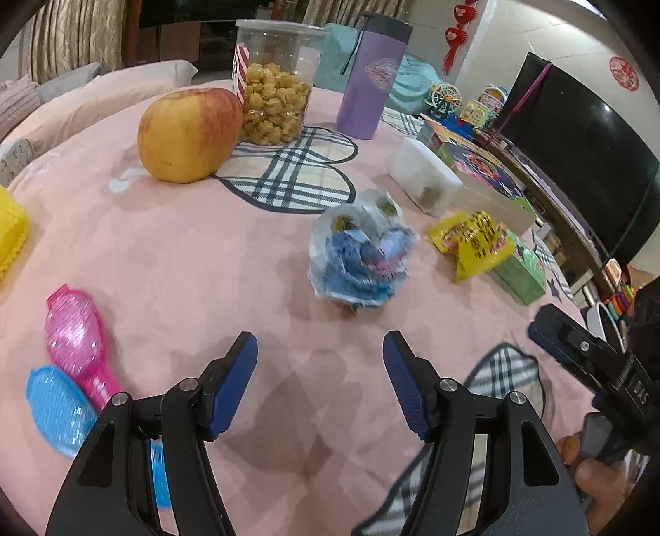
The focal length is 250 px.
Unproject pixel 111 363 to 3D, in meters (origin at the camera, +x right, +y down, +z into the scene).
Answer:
(-0.108, 0.048, 0.095)

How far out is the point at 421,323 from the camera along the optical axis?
0.525 ft

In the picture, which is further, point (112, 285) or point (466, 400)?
point (112, 285)

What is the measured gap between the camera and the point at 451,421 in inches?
2.21

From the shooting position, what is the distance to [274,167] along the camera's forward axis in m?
0.227

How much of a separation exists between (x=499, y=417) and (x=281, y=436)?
94 mm

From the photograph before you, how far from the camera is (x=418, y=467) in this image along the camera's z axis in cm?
10.2

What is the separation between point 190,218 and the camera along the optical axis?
0.165 meters

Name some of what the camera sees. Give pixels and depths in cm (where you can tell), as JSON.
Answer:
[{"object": "television", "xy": [578, 165]}, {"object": "crumpled blue wrapper", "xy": [363, 256], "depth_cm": 14.0}]

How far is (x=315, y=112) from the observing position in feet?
1.183

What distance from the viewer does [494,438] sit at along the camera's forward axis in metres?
0.055

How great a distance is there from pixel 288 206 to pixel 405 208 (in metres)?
0.119

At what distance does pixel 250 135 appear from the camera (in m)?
0.253

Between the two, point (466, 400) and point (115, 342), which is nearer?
point (466, 400)

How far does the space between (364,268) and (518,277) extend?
7.62 inches

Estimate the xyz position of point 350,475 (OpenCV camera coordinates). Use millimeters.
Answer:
(16, 101, 96)

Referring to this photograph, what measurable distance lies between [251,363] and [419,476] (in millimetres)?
113

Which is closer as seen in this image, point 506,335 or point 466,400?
point 466,400
